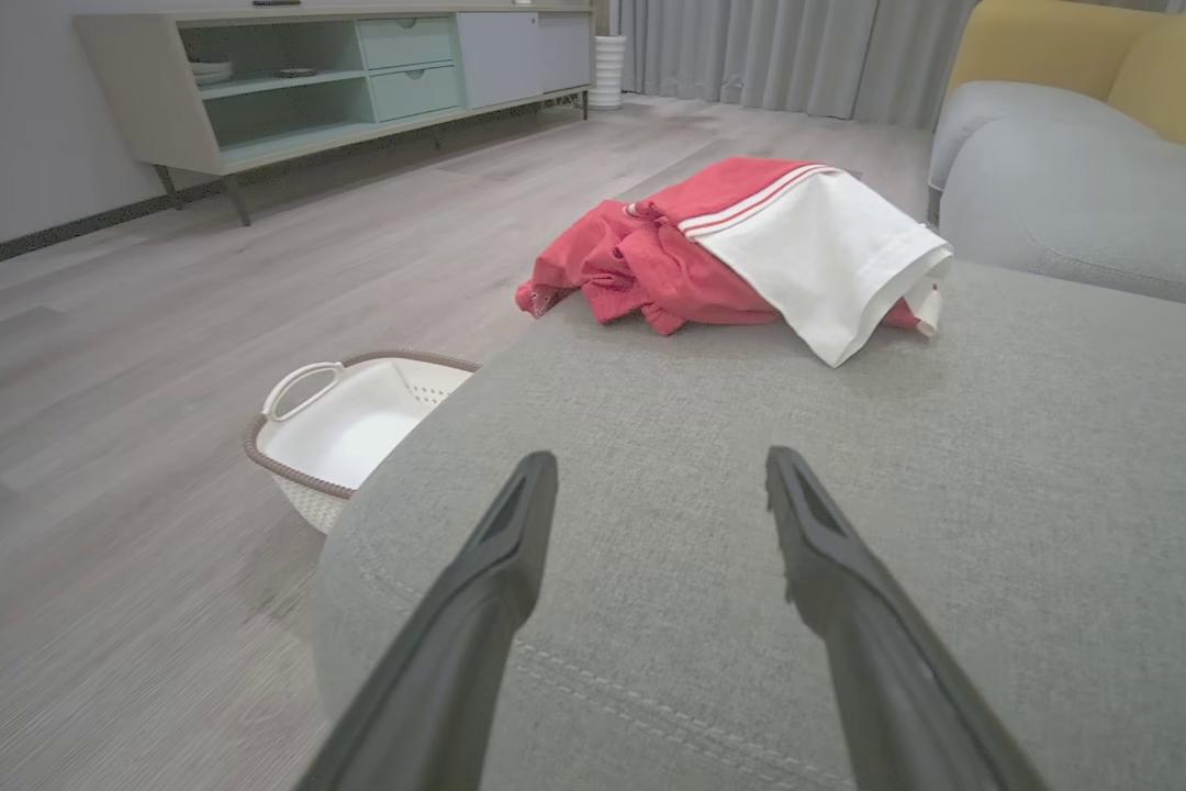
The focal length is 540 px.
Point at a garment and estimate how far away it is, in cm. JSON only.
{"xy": [656, 256], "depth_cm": 33.3}
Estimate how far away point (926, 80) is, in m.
3.14
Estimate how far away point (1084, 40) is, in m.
2.12
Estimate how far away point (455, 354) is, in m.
1.02
